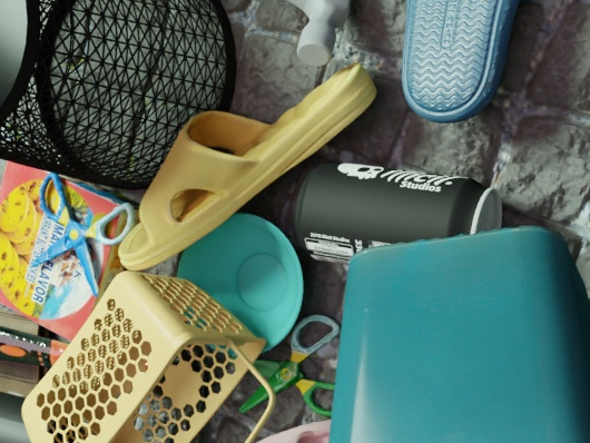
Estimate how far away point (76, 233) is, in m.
0.931
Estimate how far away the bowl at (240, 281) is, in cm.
88.1
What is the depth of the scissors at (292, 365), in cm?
88.7
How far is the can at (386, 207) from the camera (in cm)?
79.6
